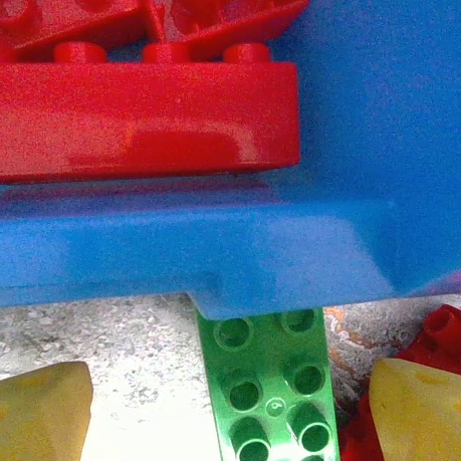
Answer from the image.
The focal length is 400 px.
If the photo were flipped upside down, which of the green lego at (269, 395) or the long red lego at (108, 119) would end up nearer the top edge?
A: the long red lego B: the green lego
B
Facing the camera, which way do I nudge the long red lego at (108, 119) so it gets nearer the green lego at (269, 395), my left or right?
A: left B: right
A
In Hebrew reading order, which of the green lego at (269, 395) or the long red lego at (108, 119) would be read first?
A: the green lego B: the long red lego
A
